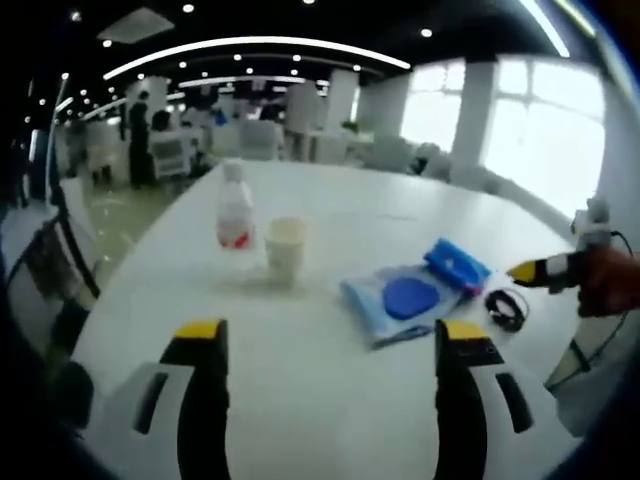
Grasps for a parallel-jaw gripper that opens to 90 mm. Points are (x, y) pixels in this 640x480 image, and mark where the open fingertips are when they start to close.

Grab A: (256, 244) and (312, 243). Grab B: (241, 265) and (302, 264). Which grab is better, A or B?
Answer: A

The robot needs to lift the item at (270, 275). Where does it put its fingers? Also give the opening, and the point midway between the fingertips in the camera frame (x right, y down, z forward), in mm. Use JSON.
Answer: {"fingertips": [[258, 245], [311, 247]], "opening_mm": 79, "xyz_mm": [-63, 17, 307]}

